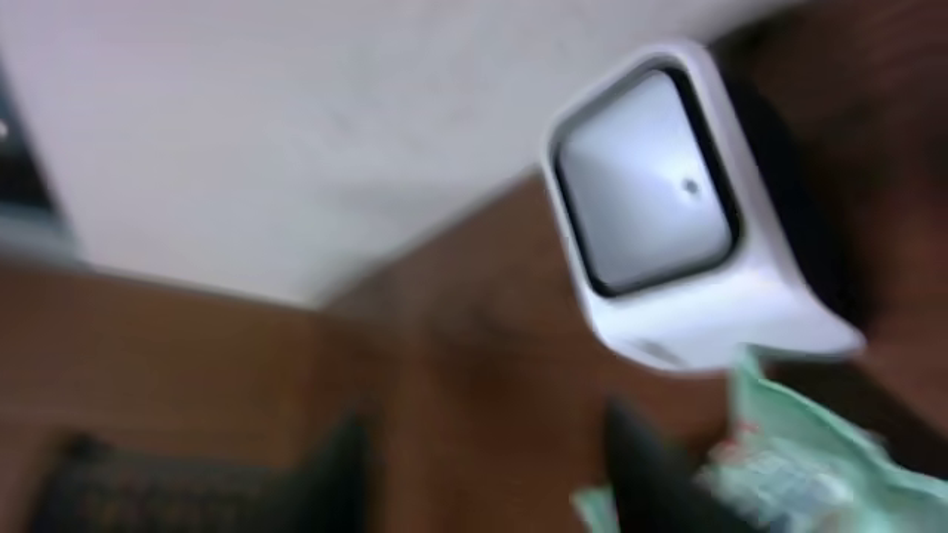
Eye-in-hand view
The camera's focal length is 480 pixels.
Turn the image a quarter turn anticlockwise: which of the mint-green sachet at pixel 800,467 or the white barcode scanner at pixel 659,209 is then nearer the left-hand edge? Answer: the white barcode scanner
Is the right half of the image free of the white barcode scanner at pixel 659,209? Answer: no
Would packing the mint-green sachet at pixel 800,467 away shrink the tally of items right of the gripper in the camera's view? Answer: yes
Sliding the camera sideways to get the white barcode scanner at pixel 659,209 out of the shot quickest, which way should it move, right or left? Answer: left
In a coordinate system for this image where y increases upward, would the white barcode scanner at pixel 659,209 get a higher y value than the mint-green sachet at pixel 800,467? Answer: yes
